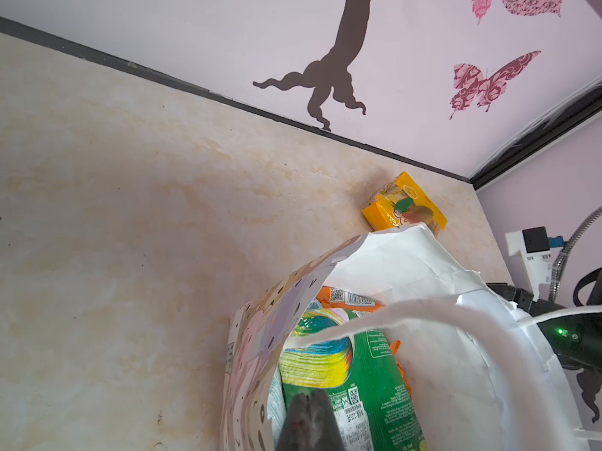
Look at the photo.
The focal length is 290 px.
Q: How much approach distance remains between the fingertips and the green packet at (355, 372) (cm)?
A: Something like 9.2 cm.
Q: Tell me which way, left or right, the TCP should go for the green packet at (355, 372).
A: I'd say right.
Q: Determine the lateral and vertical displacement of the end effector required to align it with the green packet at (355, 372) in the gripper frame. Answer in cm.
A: Move 3.8 cm to the right and 8.8 cm down.
